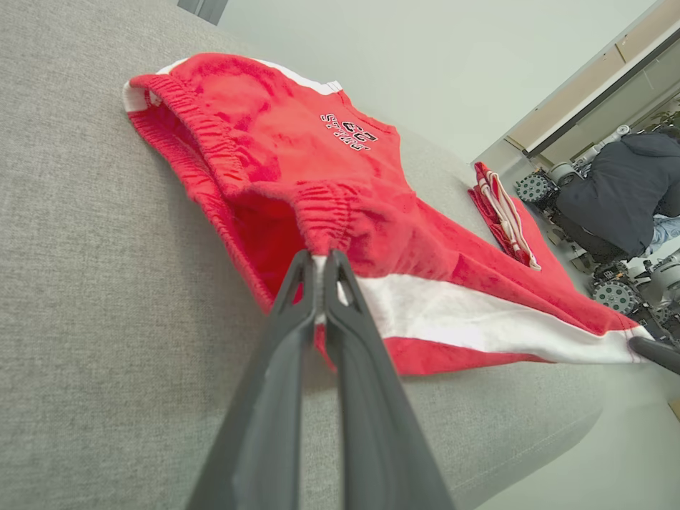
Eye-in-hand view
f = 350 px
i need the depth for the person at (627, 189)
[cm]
188.2
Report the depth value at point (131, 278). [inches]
5.9
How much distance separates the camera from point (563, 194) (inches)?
83.9
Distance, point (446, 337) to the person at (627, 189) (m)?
2.210
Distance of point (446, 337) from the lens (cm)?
22.9
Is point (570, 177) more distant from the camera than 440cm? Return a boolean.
False
